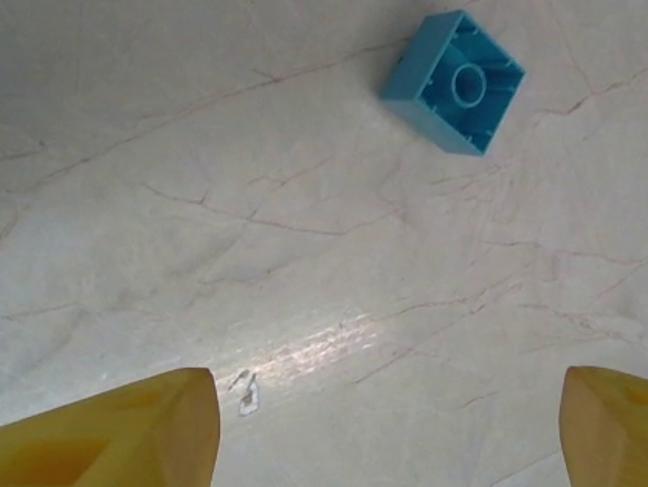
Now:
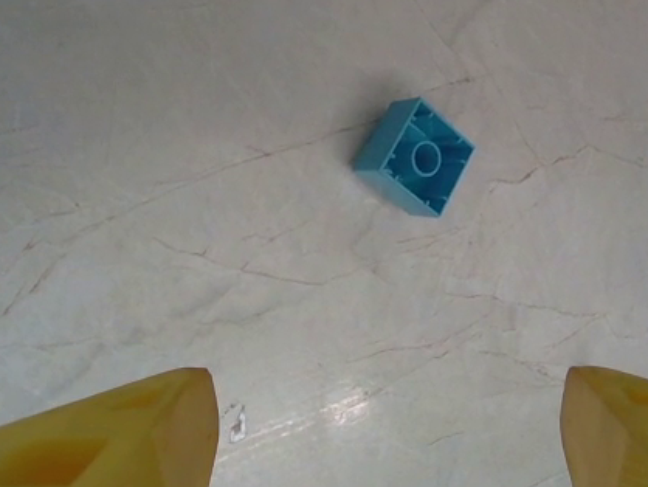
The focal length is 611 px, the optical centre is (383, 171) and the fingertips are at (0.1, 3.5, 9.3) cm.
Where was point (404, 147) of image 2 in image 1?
[443, 71]
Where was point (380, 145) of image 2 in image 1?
[414, 68]
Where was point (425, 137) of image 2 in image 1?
[466, 59]
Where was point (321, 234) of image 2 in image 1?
[342, 176]
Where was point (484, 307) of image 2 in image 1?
[525, 256]
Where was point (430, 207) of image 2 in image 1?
[472, 143]
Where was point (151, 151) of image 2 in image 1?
[132, 75]
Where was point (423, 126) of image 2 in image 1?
[464, 46]
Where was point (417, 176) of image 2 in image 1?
[458, 106]
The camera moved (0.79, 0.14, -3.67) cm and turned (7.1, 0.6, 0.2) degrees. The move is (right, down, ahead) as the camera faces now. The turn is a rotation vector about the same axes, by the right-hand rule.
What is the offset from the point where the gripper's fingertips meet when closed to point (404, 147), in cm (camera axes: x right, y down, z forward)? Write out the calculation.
Match in image 1: (443, 71)
Lens distortion: small
Without the rotation = (443, 71) rotated by (-7.1, -0.6, -0.2) degrees = (436, 147)
Shift in x = 436 − 404 = 32 px
Pixels from centre = 436 − 383 = 53 px
Depth = (focal length × move right − pixels from centre × move ahead) / shift = (611 × 0.79 − 53 × (-3.67)) / 32 = (482.69 − (-194.51)) / 32 = 677.2 / 32 = 21.2 cm
Right of the camera = (x − centre x) × depth / focal length = (404 − 383) × 21.2 / 611 = 0.7 cm
Down from the camera = (y − centre y) × depth / focal length = (147 − 171) × 21.2 / 611 = -0.8 cm
Offset = (right, down, depth) − fingertips = (0.7, -0.8, 21.2) − (0.1, 3.5, 9.3) = (0.6, -4.3, 11.9) cm
Between the fingers? no
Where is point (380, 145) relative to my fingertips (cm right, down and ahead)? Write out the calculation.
Match in image 1: (414, 68)
Lens distortion: small
Without the rotation = (414, 68) rotated by (-7.1, -0.6, -0.2) degrees = (407, 145)
Shift in x = 407 − 380 = 27 px
Pixels from centre = 407 − 383 = 24 px
Depth = (focal length × move right − pixels from centre × move ahead) / shift = (611 × 0.79 − 24 × (-3.67)) / 27 = (482.69 − (-88.08)) / 27 = 570.77 / 27 = 21.1 cm
Right of the camera = (x − centre x) × depth / focal length = (380 − 383) × 21.1 / 611 = -0.1 cm
Down from the camera = (y − centre y) × depth / focal length = (145 − 171) × 21.1 / 611 = -0.9 cm
Offset = (right, down, depth) − fingertips = (-0.1, -0.9, 21.1) − (0.1, 3.5, 9.3) = (-0.2, -4.4, 11.8) cm
Between the fingers? no
